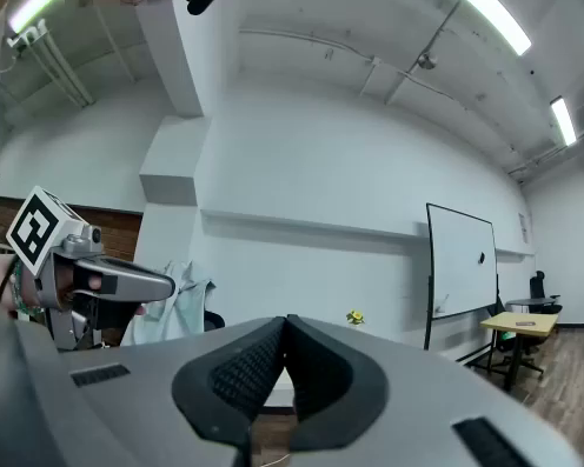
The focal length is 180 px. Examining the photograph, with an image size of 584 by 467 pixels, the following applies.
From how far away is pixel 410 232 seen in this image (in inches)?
54.96

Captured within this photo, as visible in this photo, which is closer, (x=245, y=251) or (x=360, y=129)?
(x=245, y=251)

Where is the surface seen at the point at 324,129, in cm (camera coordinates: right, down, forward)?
(30.4, -96.8, 150.1)

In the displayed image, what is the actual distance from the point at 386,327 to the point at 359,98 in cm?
248.9

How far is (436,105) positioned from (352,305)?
287.5 cm

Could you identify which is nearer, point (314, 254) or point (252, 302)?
point (252, 302)

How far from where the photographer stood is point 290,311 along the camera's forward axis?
1228 mm

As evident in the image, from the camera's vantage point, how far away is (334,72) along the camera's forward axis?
5.098 feet

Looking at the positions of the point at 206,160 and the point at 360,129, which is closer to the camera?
the point at 206,160

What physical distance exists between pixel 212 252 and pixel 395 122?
242.2 cm

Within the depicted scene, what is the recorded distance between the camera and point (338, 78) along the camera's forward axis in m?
1.625

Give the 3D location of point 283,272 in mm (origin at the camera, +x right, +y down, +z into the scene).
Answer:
(-65, 287, 1290)

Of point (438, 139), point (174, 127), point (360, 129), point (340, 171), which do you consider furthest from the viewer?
point (438, 139)

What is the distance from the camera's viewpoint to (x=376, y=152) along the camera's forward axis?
1.557 metres

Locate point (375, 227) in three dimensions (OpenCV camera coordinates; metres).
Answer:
(0.661, -0.045, 1.339)

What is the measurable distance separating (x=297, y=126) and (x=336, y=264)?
1252 mm

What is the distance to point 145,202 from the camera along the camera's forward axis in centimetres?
109.2

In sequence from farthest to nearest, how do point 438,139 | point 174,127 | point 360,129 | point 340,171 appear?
1. point 438,139
2. point 360,129
3. point 340,171
4. point 174,127

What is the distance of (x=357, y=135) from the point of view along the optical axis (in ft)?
5.137

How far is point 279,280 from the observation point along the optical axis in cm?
127.0

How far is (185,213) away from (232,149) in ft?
2.025

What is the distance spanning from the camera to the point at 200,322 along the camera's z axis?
0.591 m

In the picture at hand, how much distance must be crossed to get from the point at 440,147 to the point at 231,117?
265.0 centimetres
